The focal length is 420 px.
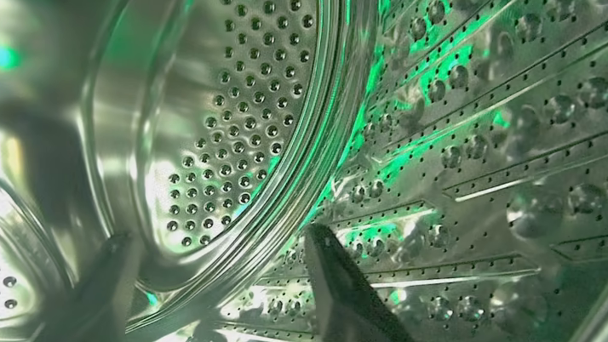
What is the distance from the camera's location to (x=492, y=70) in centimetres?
23.7

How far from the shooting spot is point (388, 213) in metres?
0.285

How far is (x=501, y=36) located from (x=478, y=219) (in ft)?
0.310

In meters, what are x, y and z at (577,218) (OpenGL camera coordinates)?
(0.118, -0.021, -0.204)

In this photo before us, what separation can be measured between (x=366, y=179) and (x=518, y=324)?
0.413ft

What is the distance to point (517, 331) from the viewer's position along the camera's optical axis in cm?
21.2

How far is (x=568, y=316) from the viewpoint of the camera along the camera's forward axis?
0.654 feet

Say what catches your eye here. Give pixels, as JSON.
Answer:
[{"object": "steel drum", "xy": [235, 90]}]

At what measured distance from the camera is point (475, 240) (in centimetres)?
23.9

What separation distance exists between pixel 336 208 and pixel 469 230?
0.102 meters

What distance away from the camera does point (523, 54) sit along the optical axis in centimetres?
22.0

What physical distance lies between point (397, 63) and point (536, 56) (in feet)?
0.284

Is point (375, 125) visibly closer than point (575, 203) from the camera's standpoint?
No

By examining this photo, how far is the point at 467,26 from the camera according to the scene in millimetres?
244

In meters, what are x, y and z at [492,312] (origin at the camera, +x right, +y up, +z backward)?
(0.091, -0.069, -0.223)

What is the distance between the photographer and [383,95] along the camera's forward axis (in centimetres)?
29.7

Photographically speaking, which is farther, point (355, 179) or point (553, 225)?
point (355, 179)
